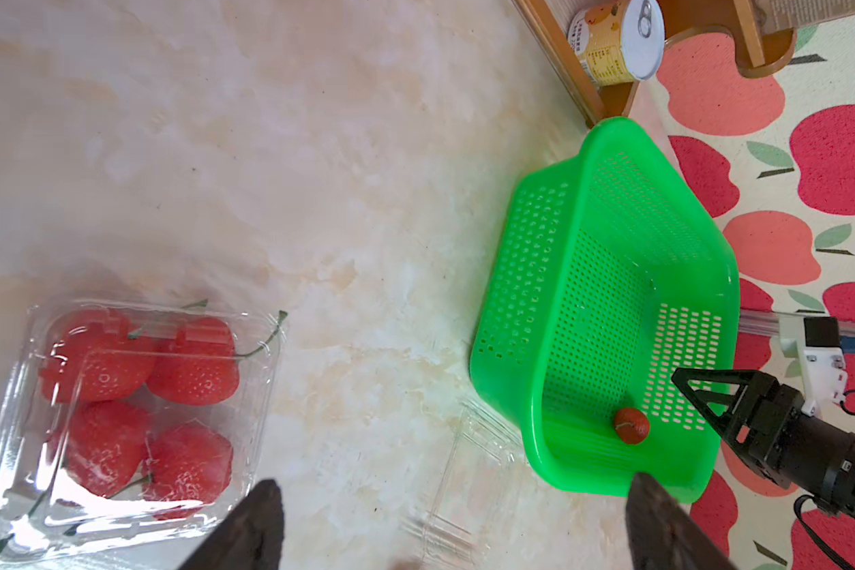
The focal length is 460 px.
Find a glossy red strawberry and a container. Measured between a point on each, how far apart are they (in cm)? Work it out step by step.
Glossy red strawberry: at (191, 455), depth ≈ 21.1 cm
Container: at (613, 284), depth ≈ 53.3 cm
Gap across the image ≈ 31.4 cm
Depth gap = 53.3 - 21.1 = 32.2 cm
Distance = sqrt(gap across the image^2 + depth gap^2) = sqrt(31.4^2 + 32.2^2) = 45.0 cm
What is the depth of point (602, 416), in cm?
52.6
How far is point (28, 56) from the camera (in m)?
0.200
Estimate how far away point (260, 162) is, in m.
0.268
